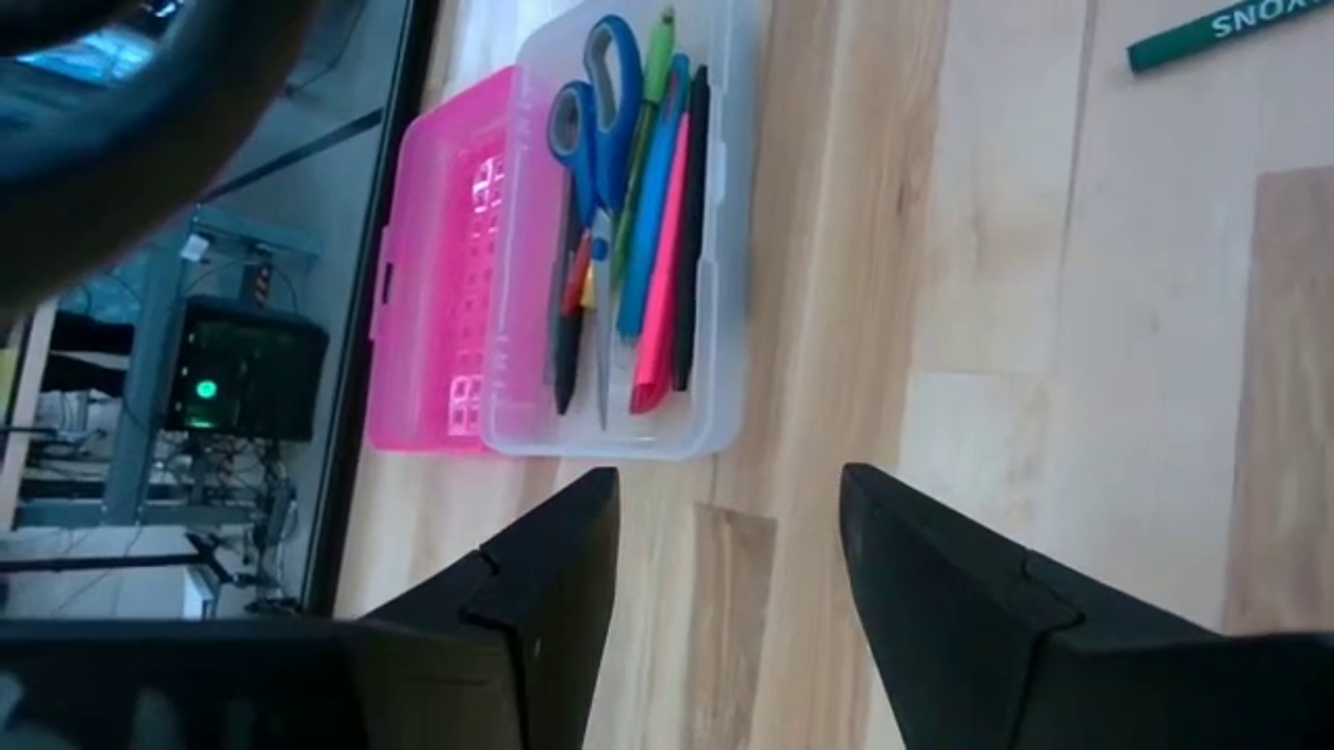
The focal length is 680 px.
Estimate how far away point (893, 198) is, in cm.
24.3
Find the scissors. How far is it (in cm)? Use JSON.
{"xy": [595, 107], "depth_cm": 31.6}
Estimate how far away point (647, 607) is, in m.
0.290
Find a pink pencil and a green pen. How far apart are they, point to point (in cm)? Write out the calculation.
Pink pencil: pixel (659, 313), depth ≈ 28.8 cm
Green pen: pixel (647, 117), depth ≈ 30.2 cm
Difference across the image ≈ 9.0 cm
Depth difference = 30.2 − 28.8 = 1.4 cm
Distance = √(difference across the image² + depth difference²) = √(9.0² + 1.4²) = 9.1 cm
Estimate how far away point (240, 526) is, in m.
2.798
